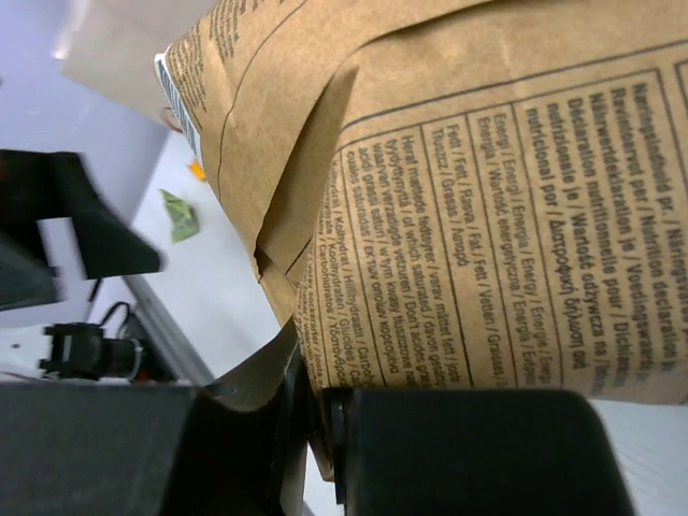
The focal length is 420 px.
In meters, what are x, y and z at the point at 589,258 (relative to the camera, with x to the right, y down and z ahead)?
(0.043, -0.001, 0.073)

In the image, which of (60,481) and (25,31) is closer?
(60,481)

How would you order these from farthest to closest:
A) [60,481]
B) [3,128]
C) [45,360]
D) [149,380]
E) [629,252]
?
[3,128]
[149,380]
[45,360]
[629,252]
[60,481]

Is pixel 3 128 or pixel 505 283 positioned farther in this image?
pixel 3 128

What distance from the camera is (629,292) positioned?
0.072 metres

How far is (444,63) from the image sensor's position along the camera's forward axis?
0.086 m

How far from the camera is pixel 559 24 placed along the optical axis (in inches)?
3.01

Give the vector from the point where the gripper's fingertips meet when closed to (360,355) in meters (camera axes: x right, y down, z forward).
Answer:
(0.010, 0.001, -0.067)

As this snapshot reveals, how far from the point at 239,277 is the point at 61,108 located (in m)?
0.517

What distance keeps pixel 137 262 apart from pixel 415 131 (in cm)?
29.0

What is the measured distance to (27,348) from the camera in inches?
22.04

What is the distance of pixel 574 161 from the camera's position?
0.242 feet

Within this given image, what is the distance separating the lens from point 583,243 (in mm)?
73

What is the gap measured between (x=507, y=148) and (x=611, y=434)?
5.9cm

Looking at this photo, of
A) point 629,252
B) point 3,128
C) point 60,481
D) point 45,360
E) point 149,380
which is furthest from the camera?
point 3,128

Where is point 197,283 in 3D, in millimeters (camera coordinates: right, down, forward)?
(-226, 29, 646)

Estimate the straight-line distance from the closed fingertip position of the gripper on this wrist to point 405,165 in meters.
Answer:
0.078

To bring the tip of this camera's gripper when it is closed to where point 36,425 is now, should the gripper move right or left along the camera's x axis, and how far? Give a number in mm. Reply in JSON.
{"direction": "left", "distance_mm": 17}

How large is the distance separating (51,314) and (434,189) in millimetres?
1036

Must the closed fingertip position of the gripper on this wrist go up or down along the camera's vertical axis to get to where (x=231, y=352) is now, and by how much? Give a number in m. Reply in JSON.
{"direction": "down", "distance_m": 0.098}

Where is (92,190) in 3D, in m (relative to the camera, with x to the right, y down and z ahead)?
(-0.194, -0.057, 0.322)

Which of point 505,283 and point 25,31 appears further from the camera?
point 25,31

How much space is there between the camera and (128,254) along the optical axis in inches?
12.48

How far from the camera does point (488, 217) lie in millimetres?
78

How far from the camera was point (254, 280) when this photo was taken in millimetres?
551

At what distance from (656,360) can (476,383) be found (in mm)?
31

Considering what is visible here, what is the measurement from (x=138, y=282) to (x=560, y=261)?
33.05 inches
